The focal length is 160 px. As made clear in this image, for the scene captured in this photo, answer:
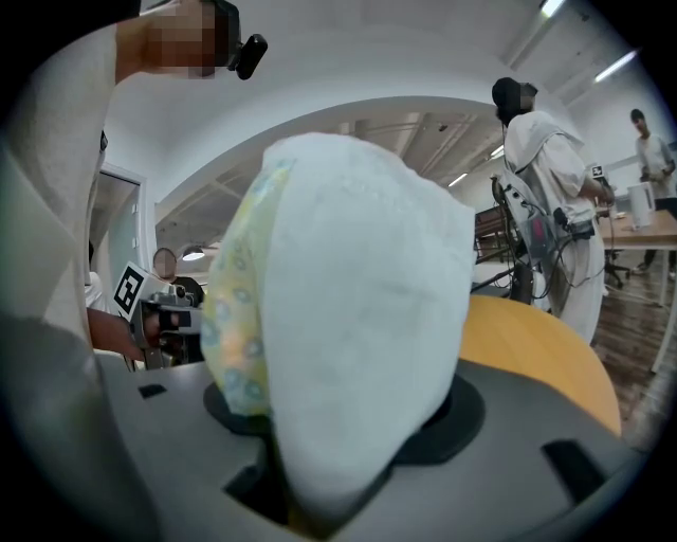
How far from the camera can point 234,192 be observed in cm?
284.6

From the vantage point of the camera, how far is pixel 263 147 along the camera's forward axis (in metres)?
1.007

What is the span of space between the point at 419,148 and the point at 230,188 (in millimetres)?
4648

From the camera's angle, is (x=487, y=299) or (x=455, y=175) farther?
(x=455, y=175)

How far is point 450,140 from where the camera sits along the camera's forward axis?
2.885m

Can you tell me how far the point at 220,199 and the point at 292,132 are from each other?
117.92 inches

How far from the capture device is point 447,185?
200.96 inches

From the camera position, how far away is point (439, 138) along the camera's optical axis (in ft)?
9.407

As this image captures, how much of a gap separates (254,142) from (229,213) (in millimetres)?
3366

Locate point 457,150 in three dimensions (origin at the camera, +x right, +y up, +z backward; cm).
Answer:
(332.2, 335.8, -324.7)

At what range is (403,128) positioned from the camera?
2.532 m

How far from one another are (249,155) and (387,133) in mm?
3198

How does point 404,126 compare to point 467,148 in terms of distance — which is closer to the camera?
point 404,126

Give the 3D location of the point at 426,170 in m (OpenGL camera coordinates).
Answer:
(2.903, 3.295, -4.412)

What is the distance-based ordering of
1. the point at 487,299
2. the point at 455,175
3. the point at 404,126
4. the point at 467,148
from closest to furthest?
the point at 487,299 → the point at 404,126 → the point at 467,148 → the point at 455,175

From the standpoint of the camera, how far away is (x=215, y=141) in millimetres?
876

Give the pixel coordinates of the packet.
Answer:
(348, 317)

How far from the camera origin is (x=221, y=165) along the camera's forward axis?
0.997m
